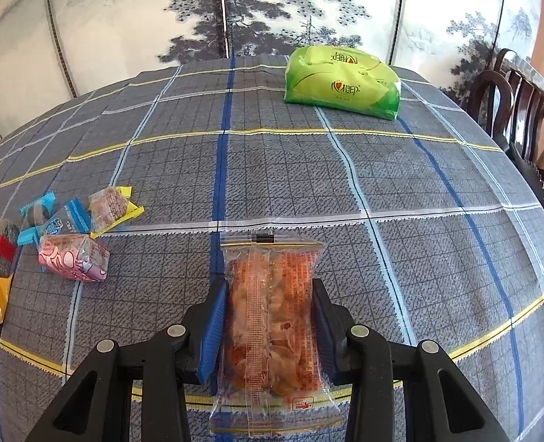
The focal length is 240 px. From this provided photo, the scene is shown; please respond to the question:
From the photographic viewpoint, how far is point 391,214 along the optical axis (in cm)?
16.4

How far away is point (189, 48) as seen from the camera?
46.8 centimetres

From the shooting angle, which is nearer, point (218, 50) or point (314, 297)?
point (314, 297)

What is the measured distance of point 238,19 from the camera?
1.398 ft

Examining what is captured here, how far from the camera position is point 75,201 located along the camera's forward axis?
152 mm

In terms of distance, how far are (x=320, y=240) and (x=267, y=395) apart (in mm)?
96

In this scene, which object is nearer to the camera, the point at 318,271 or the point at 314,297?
the point at 314,297

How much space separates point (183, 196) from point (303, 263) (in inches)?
4.18

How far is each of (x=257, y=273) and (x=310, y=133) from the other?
16.3 cm

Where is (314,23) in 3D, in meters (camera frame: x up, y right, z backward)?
(0.502, 0.111, -0.464)

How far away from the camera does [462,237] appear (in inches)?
5.94

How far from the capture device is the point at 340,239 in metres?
0.152

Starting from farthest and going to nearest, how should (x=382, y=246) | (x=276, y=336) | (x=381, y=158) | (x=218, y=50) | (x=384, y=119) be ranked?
1. (x=218, y=50)
2. (x=384, y=119)
3. (x=381, y=158)
4. (x=382, y=246)
5. (x=276, y=336)

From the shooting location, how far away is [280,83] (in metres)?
0.303

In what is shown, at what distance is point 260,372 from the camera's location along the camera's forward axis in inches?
3.38

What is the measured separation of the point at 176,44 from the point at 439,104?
0.594 metres

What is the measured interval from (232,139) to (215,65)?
10.60 inches

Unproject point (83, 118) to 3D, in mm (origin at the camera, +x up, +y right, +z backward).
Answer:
(170, -309, -285)

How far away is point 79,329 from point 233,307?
111 millimetres

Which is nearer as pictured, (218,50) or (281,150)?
(281,150)

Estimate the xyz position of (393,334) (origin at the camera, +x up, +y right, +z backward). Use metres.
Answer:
(-0.063, 0.068, -0.114)

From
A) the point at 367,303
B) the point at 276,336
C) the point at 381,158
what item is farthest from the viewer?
the point at 381,158

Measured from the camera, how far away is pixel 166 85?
0.319m
